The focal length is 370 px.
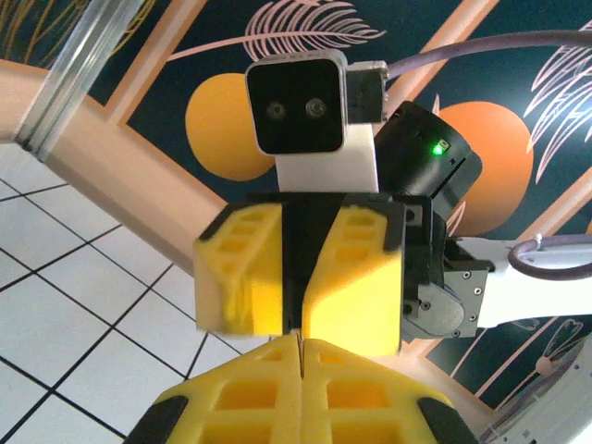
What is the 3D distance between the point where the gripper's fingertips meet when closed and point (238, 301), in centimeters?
2.6

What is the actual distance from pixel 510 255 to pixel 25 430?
15.21 inches

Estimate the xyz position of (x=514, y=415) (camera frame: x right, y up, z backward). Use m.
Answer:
(0.427, -0.371, -0.701)

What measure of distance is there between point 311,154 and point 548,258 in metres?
0.22

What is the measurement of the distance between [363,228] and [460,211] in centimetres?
57.8

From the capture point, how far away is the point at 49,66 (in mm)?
555

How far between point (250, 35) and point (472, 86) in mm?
366

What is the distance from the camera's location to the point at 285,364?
76 mm

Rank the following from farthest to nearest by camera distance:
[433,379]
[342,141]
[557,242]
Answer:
[433,379]
[557,242]
[342,141]

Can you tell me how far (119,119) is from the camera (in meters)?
0.62

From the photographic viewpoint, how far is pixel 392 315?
0.370ft

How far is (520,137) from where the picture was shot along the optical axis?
0.60 m

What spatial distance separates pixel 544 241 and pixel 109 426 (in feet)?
1.30

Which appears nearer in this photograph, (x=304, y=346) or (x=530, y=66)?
(x=304, y=346)

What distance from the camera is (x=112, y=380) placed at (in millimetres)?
348

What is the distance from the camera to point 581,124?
59.7 cm

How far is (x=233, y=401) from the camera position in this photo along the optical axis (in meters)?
0.07

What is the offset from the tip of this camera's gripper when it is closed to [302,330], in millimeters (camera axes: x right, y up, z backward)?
(1, 5, -6)

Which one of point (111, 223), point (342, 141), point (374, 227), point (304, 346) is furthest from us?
point (111, 223)

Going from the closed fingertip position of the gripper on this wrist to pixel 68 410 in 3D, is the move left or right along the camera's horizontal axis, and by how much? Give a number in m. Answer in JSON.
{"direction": "left", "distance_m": 0.188}

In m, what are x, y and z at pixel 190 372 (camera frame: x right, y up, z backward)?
(-0.122, -0.173, -0.426)

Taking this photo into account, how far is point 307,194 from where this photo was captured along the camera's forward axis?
0.18 metres

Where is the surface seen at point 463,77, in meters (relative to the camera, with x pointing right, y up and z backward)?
(0.273, 0.236, -0.584)

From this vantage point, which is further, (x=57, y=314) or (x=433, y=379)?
(x=433, y=379)

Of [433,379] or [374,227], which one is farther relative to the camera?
[433,379]

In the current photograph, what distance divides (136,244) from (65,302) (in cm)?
18.2

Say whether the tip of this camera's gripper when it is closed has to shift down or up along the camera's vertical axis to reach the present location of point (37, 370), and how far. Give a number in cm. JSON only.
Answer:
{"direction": "down", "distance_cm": 9.1}
